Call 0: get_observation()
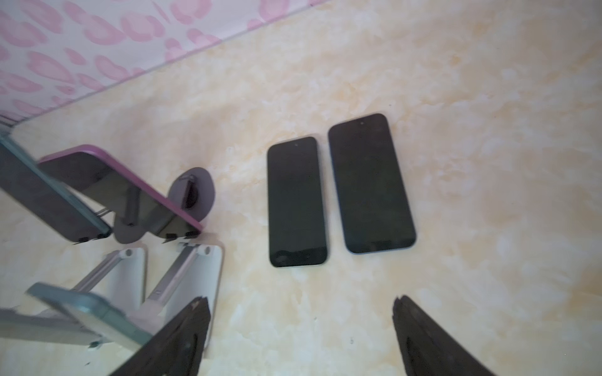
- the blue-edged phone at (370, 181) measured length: 14.6cm.
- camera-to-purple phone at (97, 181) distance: 19.4cm.
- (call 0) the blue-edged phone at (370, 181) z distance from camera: 23.4cm.
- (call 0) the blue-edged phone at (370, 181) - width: 7.0cm.
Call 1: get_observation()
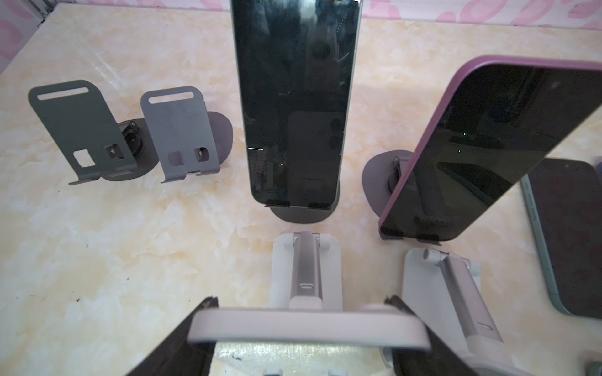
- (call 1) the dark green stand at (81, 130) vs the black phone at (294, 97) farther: The dark green stand.
